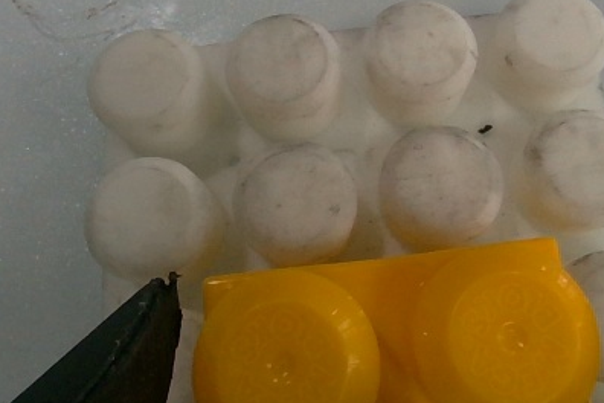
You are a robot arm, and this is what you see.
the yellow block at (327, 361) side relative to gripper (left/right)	left
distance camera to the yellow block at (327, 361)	3 inches
